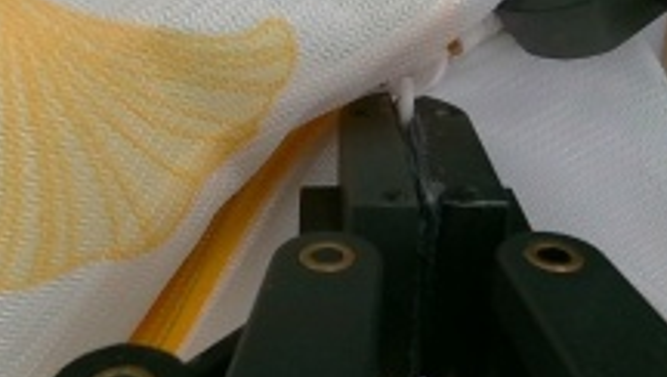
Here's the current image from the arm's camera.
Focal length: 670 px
I need to know which of the surface at (551, 279) and the surface at (54, 313) is farther from the camera. Answer in a sentence.
Seen from the camera, of the surface at (551, 279) and the surface at (54, 313) the further one is the surface at (54, 313).

Which object, the surface at (653, 220) or the surface at (13, 245), has more distance to the camera? Answer in a sentence.
Comparing how far the surface at (653, 220) and the surface at (13, 245) are from the camera, the farther is the surface at (653, 220).

What distance separates the surface at (10, 180) from the camera in centimeters? Answer in a sentence.
The estimated depth of the surface at (10, 180) from the camera is 9 centimeters.

How far off is the surface at (186, 75) from whoever took this picture in centimeters? Answer in a sentence.
The range from the camera to the surface at (186, 75) is 10 centimeters.

